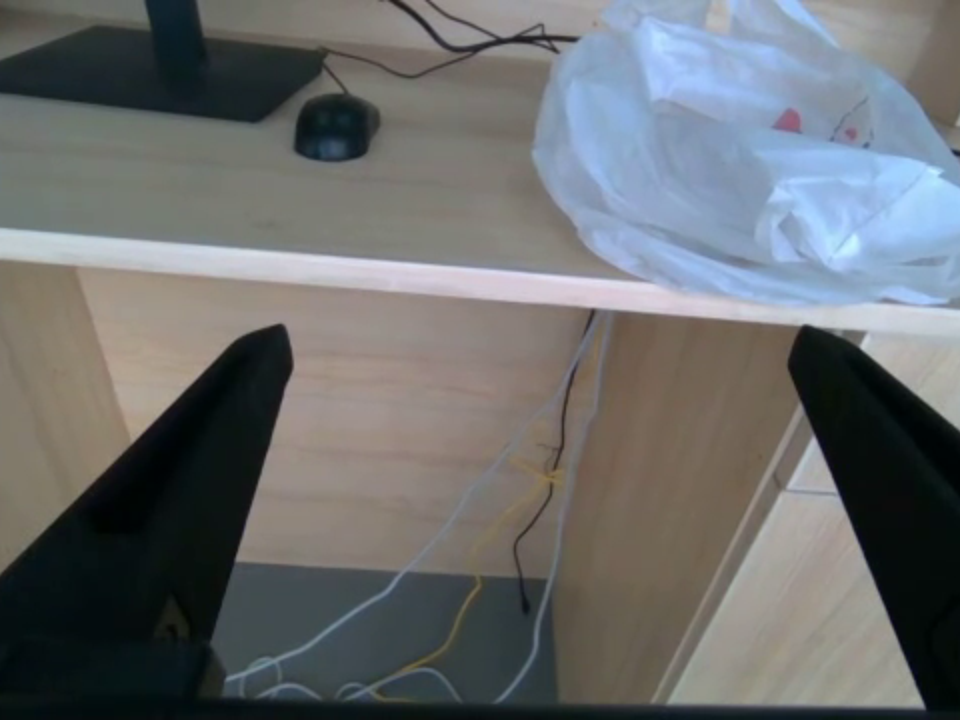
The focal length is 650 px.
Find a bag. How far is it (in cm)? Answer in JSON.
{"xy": [779, 163], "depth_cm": 23.5}
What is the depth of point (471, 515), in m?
1.094
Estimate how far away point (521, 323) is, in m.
0.890
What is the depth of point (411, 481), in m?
1.081
